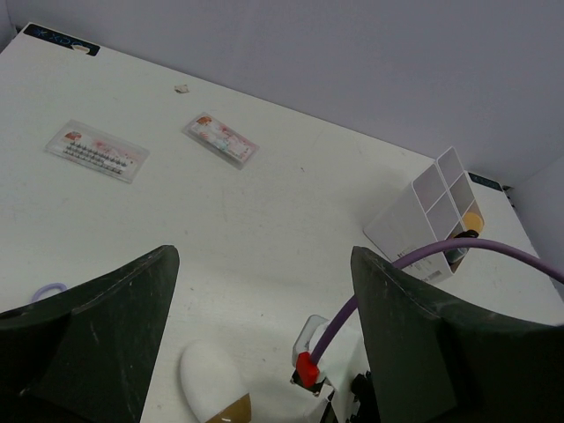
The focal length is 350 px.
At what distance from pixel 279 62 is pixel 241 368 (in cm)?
53.1

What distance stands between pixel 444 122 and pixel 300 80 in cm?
34.3

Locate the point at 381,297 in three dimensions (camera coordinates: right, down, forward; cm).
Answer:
(3.3, 2.6, 10.7)

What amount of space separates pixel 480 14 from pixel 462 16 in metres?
0.030

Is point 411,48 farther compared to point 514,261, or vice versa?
point 514,261

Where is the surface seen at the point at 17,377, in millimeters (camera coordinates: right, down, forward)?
(-45, 29, 60)

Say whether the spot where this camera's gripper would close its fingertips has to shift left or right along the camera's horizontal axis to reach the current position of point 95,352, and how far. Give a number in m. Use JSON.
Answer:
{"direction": "left", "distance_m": 0.039}

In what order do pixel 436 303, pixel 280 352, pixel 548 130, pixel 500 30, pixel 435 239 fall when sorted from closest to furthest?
pixel 436 303 → pixel 280 352 → pixel 435 239 → pixel 500 30 → pixel 548 130

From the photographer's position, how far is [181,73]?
0.660 m

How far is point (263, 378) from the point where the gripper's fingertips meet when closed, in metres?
0.305

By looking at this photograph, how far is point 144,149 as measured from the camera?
52.2 cm

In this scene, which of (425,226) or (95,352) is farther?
(425,226)

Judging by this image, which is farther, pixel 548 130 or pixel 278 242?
pixel 548 130

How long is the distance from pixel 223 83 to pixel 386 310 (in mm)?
667

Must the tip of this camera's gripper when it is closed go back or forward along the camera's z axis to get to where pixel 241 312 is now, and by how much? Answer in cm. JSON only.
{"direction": "forward", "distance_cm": 28.6}

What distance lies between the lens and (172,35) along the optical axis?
0.610m

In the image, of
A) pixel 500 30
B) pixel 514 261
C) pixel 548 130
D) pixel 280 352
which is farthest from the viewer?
pixel 548 130

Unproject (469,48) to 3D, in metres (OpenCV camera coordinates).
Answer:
(0.353, -0.304, 0.623)

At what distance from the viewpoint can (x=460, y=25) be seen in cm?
59.1

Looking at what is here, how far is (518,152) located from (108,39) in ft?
3.064

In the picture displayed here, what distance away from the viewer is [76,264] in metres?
0.392

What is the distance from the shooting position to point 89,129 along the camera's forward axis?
50.6cm

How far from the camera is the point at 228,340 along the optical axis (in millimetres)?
409

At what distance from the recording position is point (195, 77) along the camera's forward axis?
2.193 ft

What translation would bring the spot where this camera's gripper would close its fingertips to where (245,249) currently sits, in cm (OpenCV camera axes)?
(-3.7, 3.3, 34.1)

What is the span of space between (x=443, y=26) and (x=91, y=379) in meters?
0.713

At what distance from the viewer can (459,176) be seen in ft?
2.015
